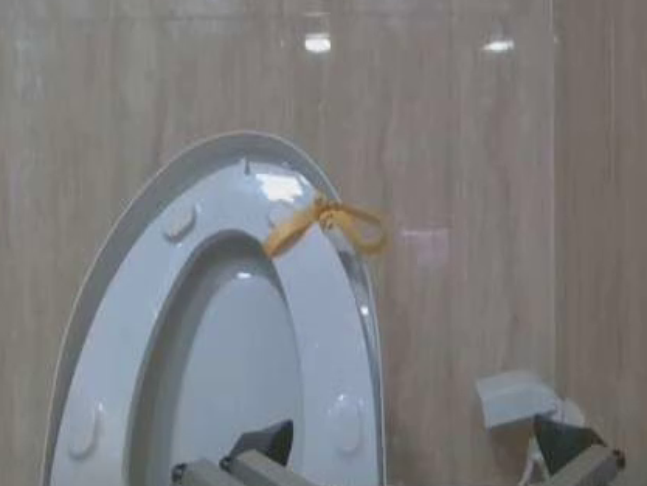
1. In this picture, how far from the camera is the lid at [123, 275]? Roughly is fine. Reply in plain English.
From the lens, the lid at [123, 275] is about 67 cm away.
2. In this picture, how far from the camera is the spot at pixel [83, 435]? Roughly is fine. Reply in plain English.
From the lens, the spot at pixel [83, 435] is about 60 cm away.
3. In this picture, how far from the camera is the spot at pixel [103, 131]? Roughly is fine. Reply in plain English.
From the lens, the spot at pixel [103, 131] is about 99 cm away.
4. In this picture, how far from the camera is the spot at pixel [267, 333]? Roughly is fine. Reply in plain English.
From the lens, the spot at pixel [267, 333] is about 66 cm away.
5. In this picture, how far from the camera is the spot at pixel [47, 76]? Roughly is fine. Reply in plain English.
From the lens, the spot at pixel [47, 76] is about 101 cm away.
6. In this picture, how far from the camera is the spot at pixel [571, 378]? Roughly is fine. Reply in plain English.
From the lens, the spot at pixel [571, 378] is about 76 cm away.
